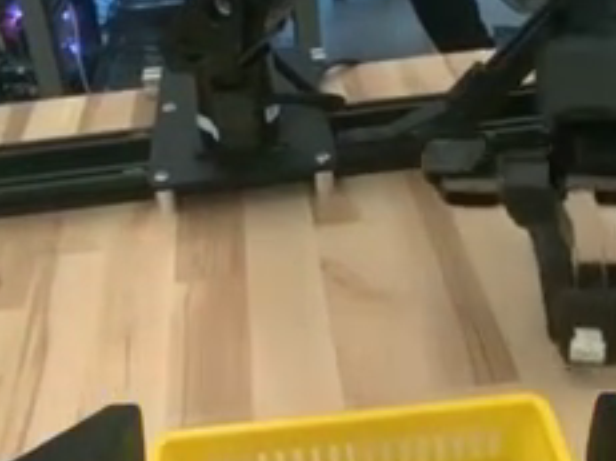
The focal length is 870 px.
spatial distance the spot at <89, 25> to the spot at <174, 54> (centimeters) = 226.2
estimated depth of the spot at <89, 25> (centimeters) = 267.6
the spot at <369, 161> range from camera (centimeters) = 60.1
